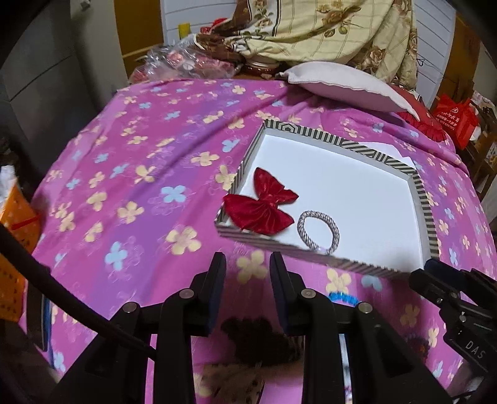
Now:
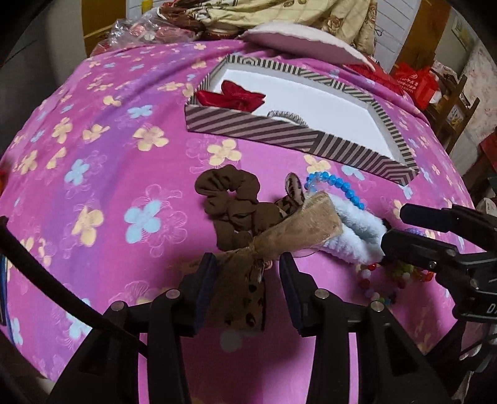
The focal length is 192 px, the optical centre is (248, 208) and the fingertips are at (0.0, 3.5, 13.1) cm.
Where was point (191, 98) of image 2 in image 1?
[220, 210]
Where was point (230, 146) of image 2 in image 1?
[258, 260]
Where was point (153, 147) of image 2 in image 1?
[186, 251]
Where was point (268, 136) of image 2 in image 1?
[295, 255]
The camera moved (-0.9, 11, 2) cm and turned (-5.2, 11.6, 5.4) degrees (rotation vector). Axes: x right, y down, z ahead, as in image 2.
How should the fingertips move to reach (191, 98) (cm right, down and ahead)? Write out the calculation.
Same point in image 1: (220, 210)
Lens distortion: too large to triangulate
Estimated depth ≈ 18.3 cm
Right of the camera ≈ -6.5 cm
Down from the camera ≈ -12.4 cm
From the fingertips = (right, down, depth) − fingertips = (-6.5, -12.4, 18.3) − (0.0, 3.5, 13.1) = (-6.5, -15.9, 5.2) cm
Between the fingers? no
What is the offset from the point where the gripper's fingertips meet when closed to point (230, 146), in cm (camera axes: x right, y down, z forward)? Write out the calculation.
Same point in image 1: (258, 260)
Lens distortion: small
With the camera's turn undone = (258, 260) rotated by (5.2, -11.6, -5.4) degrees = (223, 243)
Shift in y = 243 − 146 = 97 px
Pixels from centre = 243 − 208 = 35 px
Depth = (focal length × move down − pixels from centre × move ahead) / shift = (192 × 11 − 35 × 2) / 97 = (2112 − 70) / 97 = 2042 / 97 = 21.1 cm
Right of the camera ≈ -2.1 cm
Down from the camera ≈ -7.1 cm
From the fingertips = (right, down, depth) − fingertips = (-2.1, -7.1, 21.1) − (0.0, 3.5, 13.1) = (-2.1, -10.6, 8.0) cm
Between the fingers? no
